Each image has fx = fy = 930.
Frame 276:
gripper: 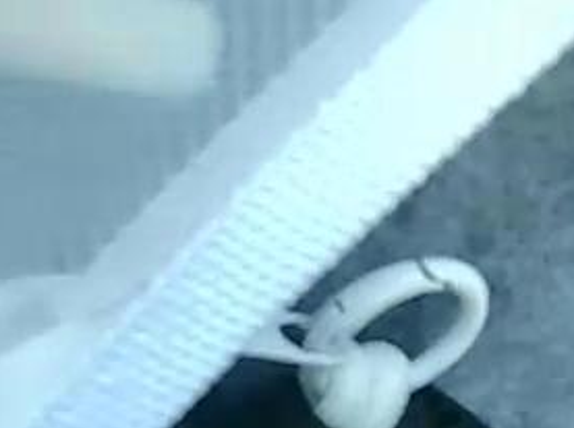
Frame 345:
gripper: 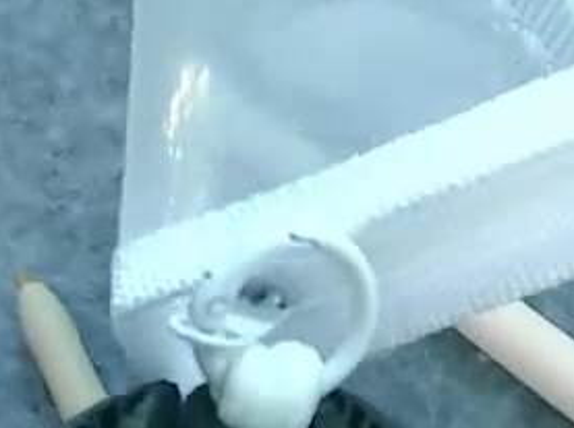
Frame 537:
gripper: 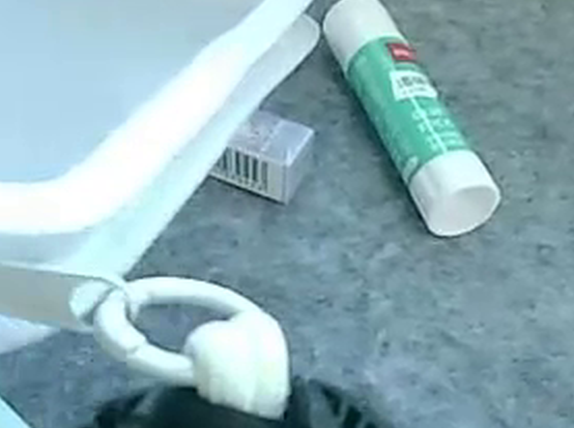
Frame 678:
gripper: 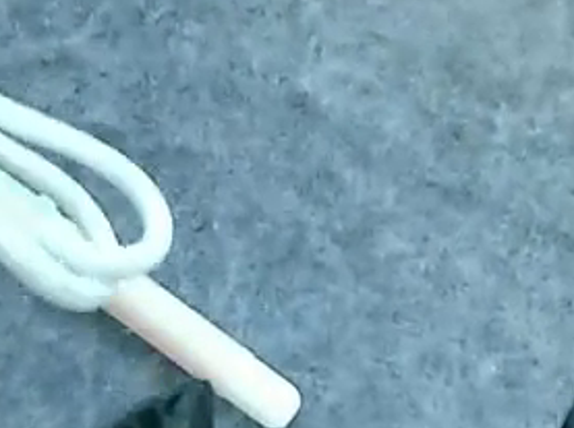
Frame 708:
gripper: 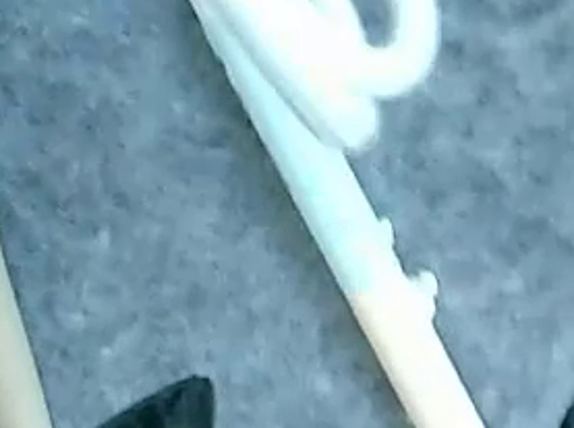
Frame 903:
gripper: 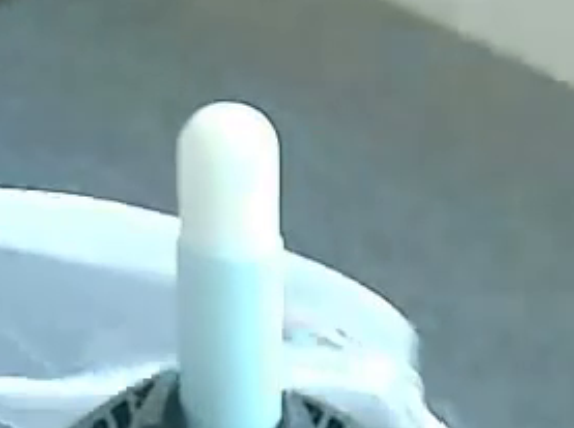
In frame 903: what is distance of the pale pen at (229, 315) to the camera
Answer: 0.119 metres.
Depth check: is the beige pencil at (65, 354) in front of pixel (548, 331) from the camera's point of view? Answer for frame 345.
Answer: No.
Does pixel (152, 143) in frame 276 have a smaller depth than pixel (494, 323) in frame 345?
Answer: Yes.
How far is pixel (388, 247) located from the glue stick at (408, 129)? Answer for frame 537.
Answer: 0.032 metres.
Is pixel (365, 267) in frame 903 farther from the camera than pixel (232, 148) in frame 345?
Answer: Yes.
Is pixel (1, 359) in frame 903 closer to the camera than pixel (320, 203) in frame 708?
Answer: No.
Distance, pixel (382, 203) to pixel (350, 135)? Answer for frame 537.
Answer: 0.027 metres.
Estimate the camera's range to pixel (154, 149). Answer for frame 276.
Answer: 0.110 metres.
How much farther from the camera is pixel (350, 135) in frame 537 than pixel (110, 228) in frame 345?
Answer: 0.047 metres.
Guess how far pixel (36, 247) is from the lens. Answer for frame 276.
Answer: 0.114 metres.
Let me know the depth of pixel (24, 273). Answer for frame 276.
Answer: 0.115 metres.
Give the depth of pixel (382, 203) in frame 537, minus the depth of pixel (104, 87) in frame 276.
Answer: 0.140 metres.
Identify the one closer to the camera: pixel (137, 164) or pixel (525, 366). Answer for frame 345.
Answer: Pixel (525, 366).
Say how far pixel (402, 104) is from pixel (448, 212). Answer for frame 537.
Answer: 0.035 metres.
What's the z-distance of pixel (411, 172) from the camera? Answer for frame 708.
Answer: 0.179 metres.
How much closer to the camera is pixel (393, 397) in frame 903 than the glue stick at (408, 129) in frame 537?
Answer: 0.052 metres.
